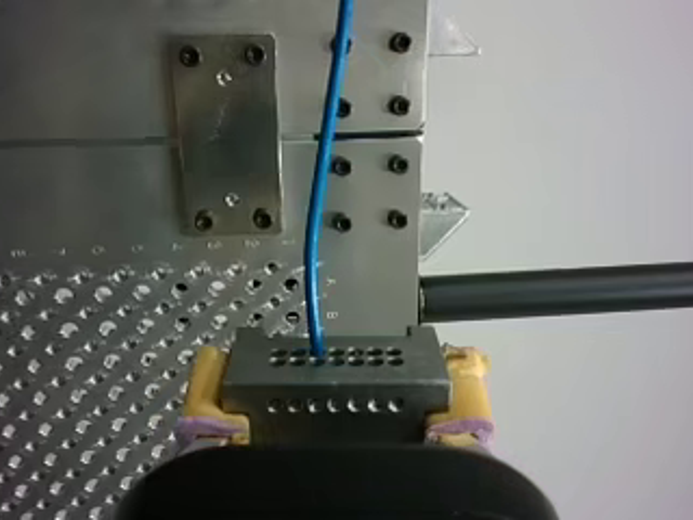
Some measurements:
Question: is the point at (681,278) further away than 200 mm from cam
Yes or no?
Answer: Yes.

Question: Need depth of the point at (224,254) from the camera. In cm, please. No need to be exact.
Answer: Close to 35 cm.

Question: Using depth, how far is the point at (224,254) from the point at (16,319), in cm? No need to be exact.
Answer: About 12 cm.

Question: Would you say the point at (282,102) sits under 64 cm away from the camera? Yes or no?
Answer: Yes.

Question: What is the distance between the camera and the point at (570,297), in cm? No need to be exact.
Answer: Looks like 41 cm.

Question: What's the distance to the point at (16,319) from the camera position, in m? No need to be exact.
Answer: Its depth is about 0.35 m.

